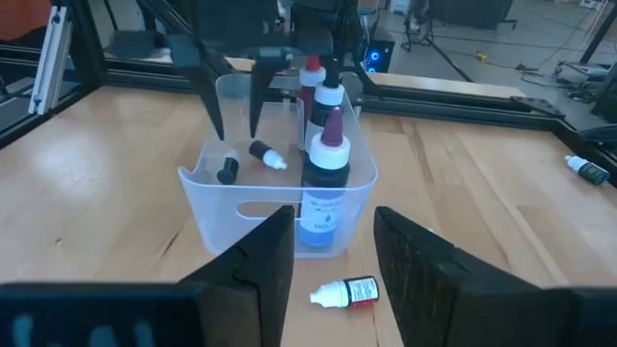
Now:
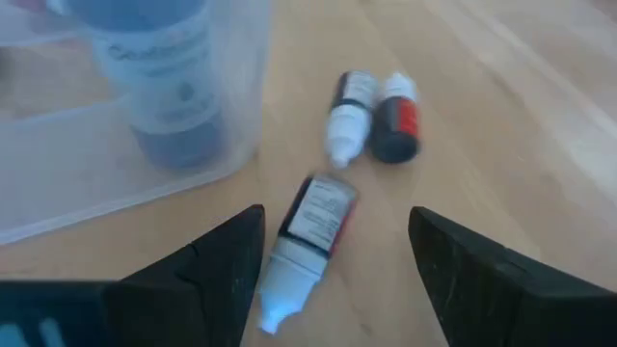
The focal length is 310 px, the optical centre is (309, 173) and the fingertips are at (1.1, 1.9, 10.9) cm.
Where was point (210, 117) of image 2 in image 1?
[332, 229]
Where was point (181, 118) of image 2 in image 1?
[322, 227]
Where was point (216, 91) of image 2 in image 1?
[338, 220]
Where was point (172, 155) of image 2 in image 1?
[312, 241]
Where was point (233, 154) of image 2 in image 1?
[336, 248]
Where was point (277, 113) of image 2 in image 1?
[361, 234]
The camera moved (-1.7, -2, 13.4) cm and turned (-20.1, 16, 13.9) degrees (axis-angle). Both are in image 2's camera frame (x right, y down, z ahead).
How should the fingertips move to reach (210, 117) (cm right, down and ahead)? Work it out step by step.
Match in image 1: (332, 229)
Lens distortion: small
Without the rotation = (332, 229) rotated by (20.1, -16, -13.9) degrees = (244, 123)
Parallax in x = 244 - 210 = 34 px
Pixels from centre = 244 - 309 = -65 px
Depth = (focal length × move right - pixels from centre × move ahead) / parallax = (310 × (-1.7) - (-65) × 13.4) / 34 = (-527 - (-871)) / 34 = 344 / 34 = 10.1 cm
Right of the camera = (x - centre x) × depth / focal length = (210 - 309) × 10.1 / 310 = -3.2 cm
Down from the camera = (y - centre y) × depth / focal length = (117 - 173) × 10.1 / 310 = -1.8 cm
From the fingertips = (right, down, depth) - fingertips = (-3.2, -1.8, 10.1) - (1.1, 1.9, 10.9) = (-4.3, -3.7, -0.8) cm
Would the fingertips close on that exact spot? no
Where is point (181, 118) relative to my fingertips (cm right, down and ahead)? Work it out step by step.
Match in image 1: (322, 227)
Lens distortion: small
Without the rotation = (322, 227) rotated by (20.1, -16, -13.9) degrees = (233, 124)
Parallax in x = 233 - 181 = 52 px
Pixels from centre = 233 - 309 = -76 px
Depth = (focal length × move right - pixels from centre × move ahead) / parallax = (310 × (-1.7) - (-76) × 13.4) / 52 = (-527 - (-1018.4)) / 52 = 491.4 / 52 = 9.4 cm
Right of the camera = (x - centre x) × depth / focal length = (181 - 309) × 9.4 / 310 = -3.9 cm
Down from the camera = (y - centre y) × depth / focal length = (118 - 173) × 9.4 / 310 = -1.7 cm
From the fingertips = (right, down, depth) - fingertips = (-3.9, -1.7, 9.4) - (1.1, 1.9, 10.9) = (-5.0, -3.6, -1.5) cm
Would the fingertips close on that exact spot? no
